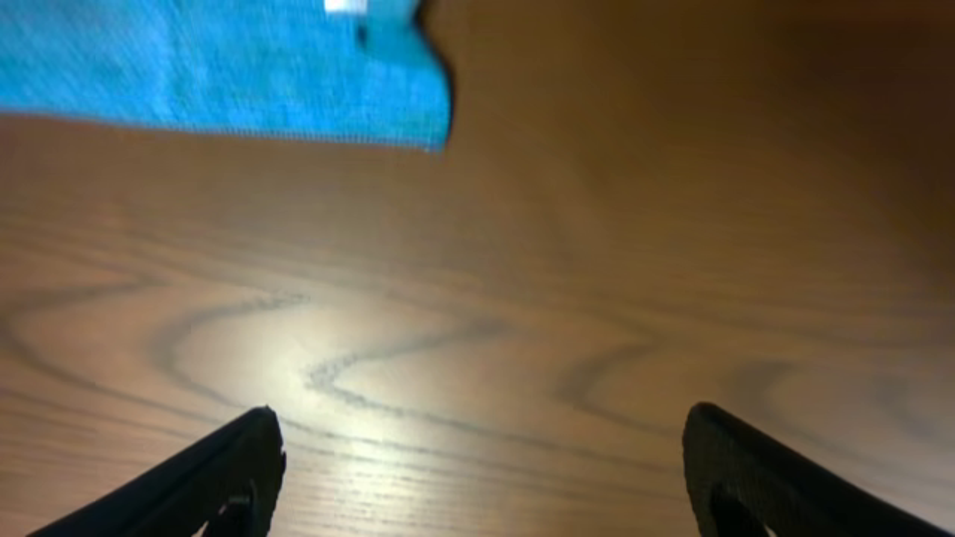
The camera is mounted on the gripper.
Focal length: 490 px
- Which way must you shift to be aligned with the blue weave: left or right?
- With respect to the fingers, the blue weave is located on the left.
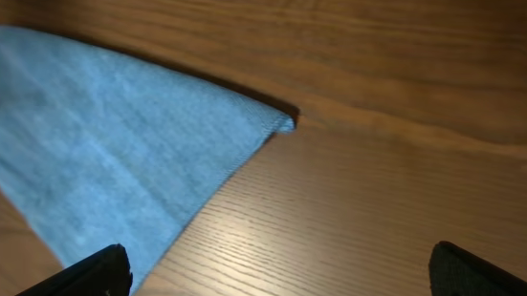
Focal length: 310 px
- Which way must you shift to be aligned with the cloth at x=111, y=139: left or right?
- With respect to the fingers, the cloth is located on the left.
